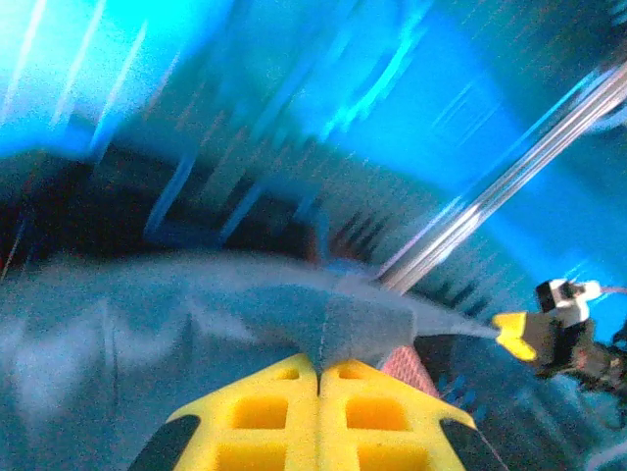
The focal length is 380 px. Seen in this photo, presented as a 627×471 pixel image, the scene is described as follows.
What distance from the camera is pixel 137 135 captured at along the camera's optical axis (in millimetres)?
426

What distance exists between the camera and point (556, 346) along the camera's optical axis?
47.8 cm

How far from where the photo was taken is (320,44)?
445mm

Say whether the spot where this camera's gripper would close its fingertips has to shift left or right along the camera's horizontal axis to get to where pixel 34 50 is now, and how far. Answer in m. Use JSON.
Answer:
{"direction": "left", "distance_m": 0.244}

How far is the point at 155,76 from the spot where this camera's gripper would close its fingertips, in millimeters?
392

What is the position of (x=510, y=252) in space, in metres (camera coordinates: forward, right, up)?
(0.840, 0.437, -0.039)

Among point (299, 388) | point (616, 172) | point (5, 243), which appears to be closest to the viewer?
point (299, 388)

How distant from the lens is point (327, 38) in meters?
0.44

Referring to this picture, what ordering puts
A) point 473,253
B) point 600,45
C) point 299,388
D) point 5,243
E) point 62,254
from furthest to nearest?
1. point 473,253
2. point 600,45
3. point 62,254
4. point 5,243
5. point 299,388

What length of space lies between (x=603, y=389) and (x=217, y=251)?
0.56 m

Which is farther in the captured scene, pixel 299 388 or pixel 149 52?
pixel 149 52

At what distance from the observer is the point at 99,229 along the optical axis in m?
0.49

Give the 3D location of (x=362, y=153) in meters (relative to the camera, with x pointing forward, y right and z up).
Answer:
(0.613, 0.079, 0.130)

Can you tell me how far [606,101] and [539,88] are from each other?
0.607ft

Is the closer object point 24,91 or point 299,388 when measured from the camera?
point 299,388

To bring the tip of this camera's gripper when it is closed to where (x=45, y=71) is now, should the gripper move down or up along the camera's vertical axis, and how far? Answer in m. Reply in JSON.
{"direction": "up", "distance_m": 0.183}

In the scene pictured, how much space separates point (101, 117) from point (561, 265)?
0.84m

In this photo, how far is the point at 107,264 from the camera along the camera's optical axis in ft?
1.77

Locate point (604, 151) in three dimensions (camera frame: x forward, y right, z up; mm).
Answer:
(752, 582, 166)

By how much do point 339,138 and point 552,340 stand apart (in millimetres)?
393

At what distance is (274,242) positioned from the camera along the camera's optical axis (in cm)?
67.7

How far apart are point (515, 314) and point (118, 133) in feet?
1.73

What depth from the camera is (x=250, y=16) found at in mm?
388

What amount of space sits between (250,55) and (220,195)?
0.20m

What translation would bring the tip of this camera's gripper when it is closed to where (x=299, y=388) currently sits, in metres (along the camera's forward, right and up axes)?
(-0.020, -0.004, 0.005)

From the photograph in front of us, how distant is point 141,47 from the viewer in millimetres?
364

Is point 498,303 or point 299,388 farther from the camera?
point 498,303
